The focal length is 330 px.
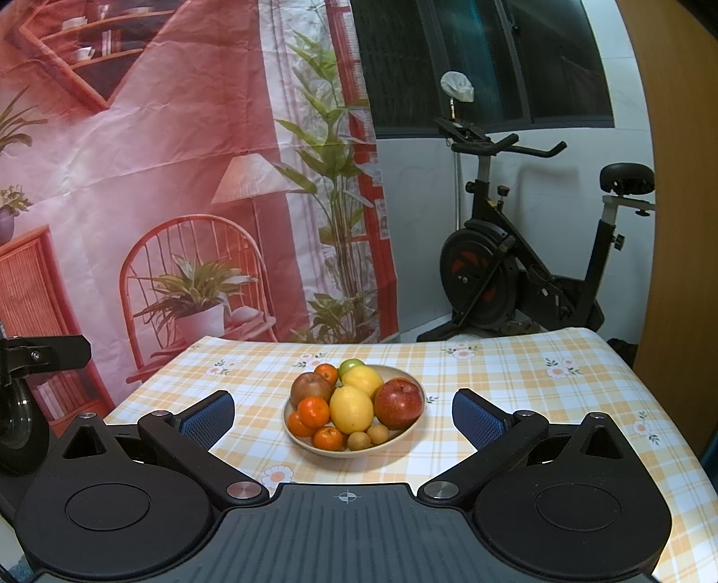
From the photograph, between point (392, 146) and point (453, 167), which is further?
point (453, 167)

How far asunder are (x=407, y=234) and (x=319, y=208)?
72.7 centimetres

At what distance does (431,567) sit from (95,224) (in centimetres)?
85.5

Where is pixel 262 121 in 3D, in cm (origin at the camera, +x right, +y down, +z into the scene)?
(-22.5, -53.6, 80.7)

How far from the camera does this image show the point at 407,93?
5.100 ft

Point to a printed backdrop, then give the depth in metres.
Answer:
(157, 180), 0.678 metres

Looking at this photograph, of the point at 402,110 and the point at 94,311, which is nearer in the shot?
the point at 94,311

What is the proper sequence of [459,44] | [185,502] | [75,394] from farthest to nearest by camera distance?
[459,44] → [75,394] → [185,502]

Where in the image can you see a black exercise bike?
(525, 265)

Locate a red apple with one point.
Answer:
[400,402]

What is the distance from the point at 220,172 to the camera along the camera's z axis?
2.545 feet

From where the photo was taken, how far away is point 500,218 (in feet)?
4.00

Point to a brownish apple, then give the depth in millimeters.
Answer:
(311, 388), 439 millimeters

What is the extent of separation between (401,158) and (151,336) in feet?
4.39

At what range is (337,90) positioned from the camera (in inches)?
36.27

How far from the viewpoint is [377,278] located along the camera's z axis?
3.885 feet

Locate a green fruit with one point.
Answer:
[349, 365]

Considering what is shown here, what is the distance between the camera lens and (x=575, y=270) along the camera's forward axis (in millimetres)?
1203

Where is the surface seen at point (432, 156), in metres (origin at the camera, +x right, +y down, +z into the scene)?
(0.462, -0.810, 1.555)

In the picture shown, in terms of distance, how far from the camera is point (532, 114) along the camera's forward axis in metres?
1.22

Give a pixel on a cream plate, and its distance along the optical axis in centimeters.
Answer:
(392, 439), 39.1 centimeters

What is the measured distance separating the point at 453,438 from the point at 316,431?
0.558 ft

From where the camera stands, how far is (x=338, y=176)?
3.302ft
